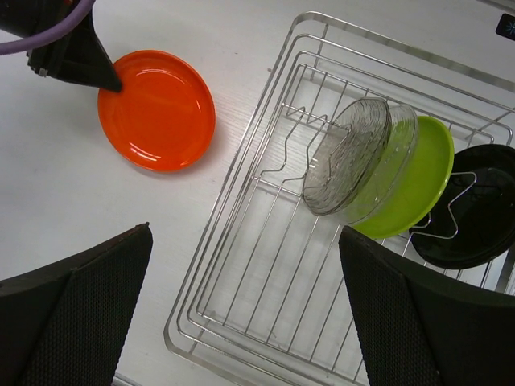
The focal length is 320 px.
Question: From the wrist camera view, how far is the rack near (201,265) from the fingertips?
Answer: 307 mm

